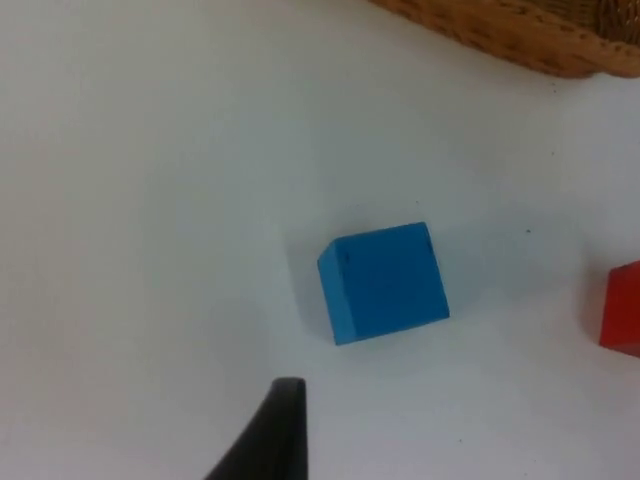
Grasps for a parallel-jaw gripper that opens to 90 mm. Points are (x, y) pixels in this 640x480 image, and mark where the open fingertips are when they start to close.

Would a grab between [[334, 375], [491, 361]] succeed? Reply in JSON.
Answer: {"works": false, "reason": "slips"}

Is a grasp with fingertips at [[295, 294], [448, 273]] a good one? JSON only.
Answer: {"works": true}

